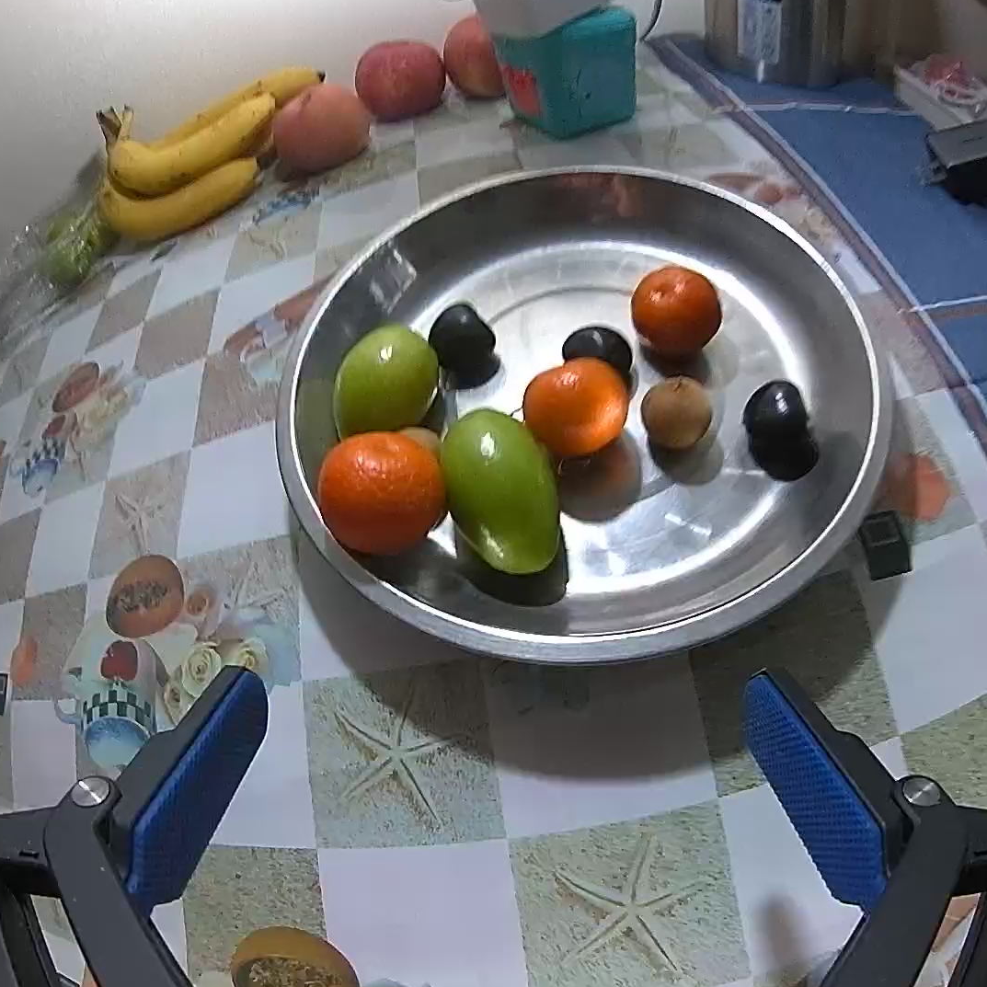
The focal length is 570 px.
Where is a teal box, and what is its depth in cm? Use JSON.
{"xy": [572, 78], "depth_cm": 27.0}
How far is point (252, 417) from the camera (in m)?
0.251
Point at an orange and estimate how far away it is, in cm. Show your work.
Position in the image: (383, 494)
Edge pixels: (317, 493), (444, 493)
Size in the image = 444 − 317 = 127 px
True size ≈ 3.9 cm
Depth = focal length × true size ÷ size in the image = 570 × 3.9 ÷ 127 = 17.5 cm
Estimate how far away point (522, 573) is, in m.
0.189
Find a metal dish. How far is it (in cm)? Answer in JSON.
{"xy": [684, 547], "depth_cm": 18.4}
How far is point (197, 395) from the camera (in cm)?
26.7
